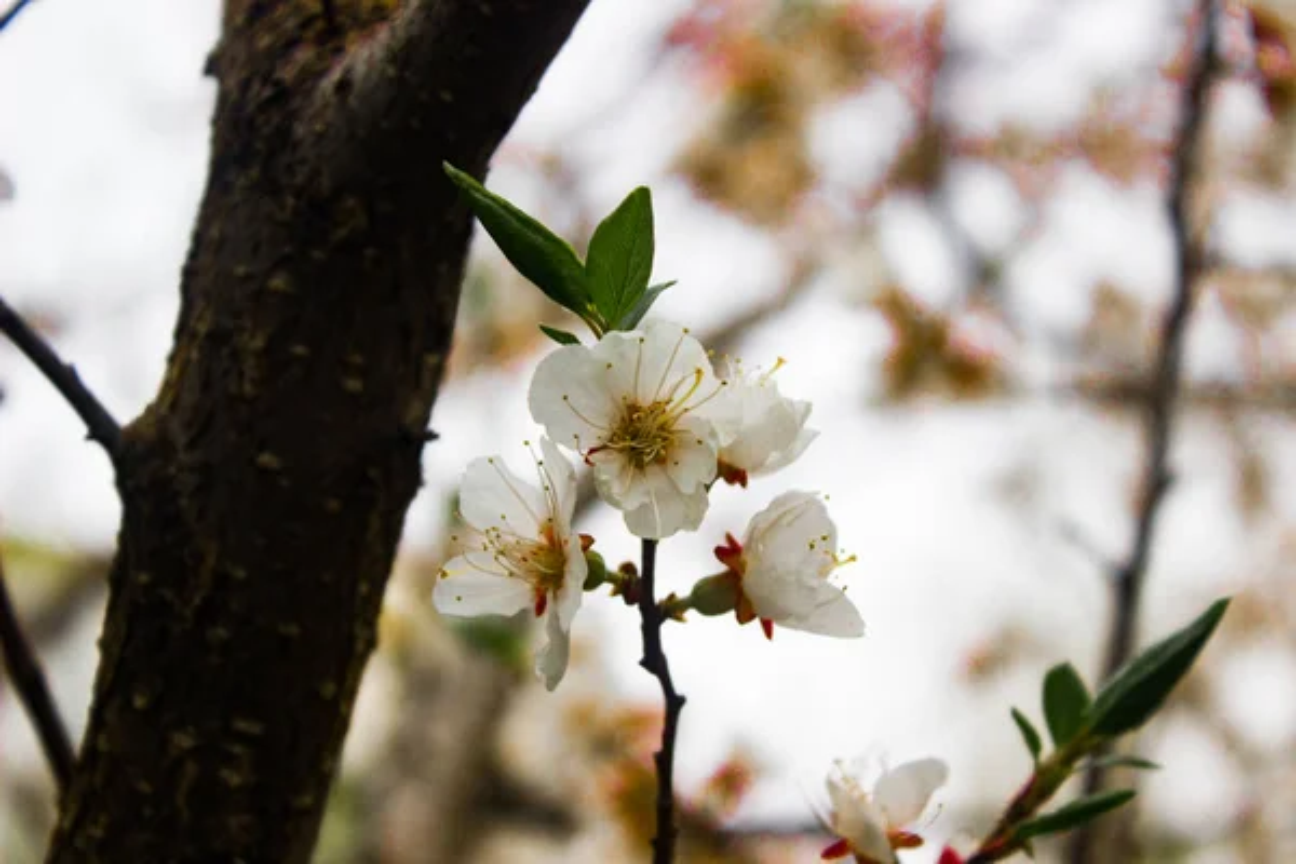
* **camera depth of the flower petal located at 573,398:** 18.3cm.
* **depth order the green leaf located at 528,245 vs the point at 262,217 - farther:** The point at 262,217.
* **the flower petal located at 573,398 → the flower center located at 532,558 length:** 3.3cm.
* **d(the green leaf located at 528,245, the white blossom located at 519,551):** 4.9cm.
